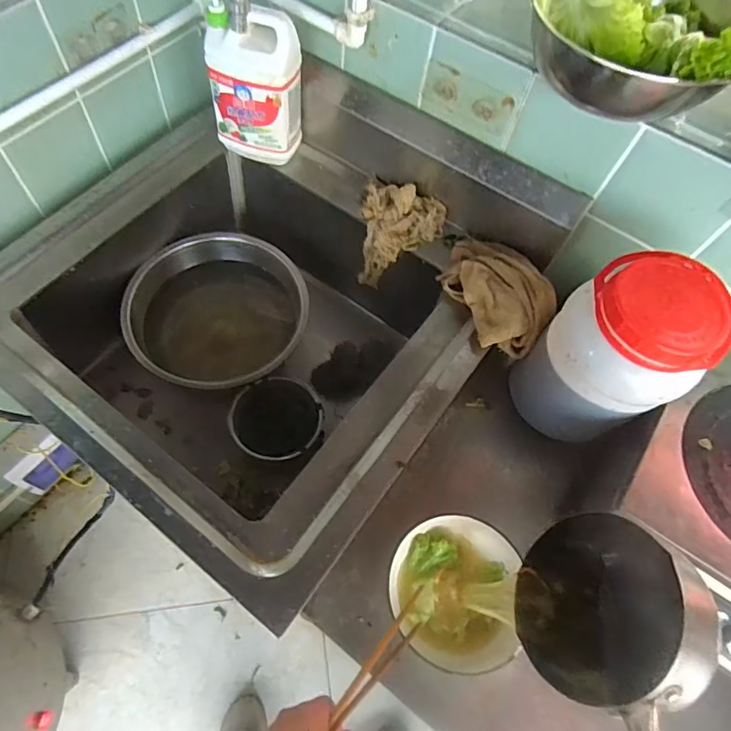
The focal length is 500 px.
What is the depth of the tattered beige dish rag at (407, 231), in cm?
87.0
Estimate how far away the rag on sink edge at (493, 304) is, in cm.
74.9
